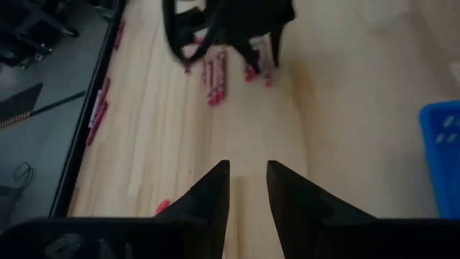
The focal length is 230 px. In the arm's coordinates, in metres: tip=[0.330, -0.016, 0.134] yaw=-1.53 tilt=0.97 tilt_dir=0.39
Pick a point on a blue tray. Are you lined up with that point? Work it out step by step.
Blue tray: pixel (440, 114)
Where the gripper would land if lowered straight down: (308, 220)
Error right in the image ≈ 0.107 m
Error up in the image ≈ 0.051 m
Image right, in the arm's axes = (cos(yaw), sin(yaw)) = (cos(-1.53), sin(-1.53)) = (0.041, -0.999)
Image up, in the arm's axes = (-sin(yaw), cos(yaw)) = (0.999, 0.041)
Move = error right × image right + error up × image up = 0.107 × (0.041, -0.999) + 0.051 × (0.999, 0.041) = (0.055, -0.105) m
Goal = tip + move = (0.330, -0.016) + (0.055, -0.105) = (0.385, -0.121) m
Length of the move = √(0.055² + (-0.105)²) = 0.119 m
Lined up (within 0.02 m)? 0.119 ≥ 0.02, so no
